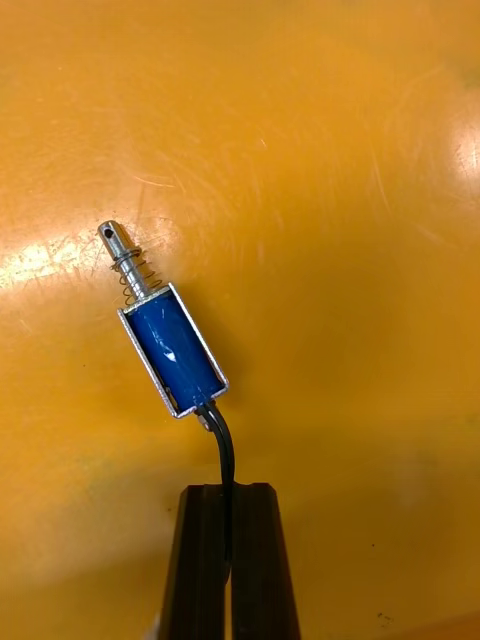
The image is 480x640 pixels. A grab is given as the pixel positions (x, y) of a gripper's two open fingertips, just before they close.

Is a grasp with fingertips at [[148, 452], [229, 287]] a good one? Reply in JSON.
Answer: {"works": false, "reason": "slips"}

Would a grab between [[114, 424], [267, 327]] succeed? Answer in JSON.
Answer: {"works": true}

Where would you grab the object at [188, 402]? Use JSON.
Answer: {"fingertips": [[112, 390], [244, 321]]}

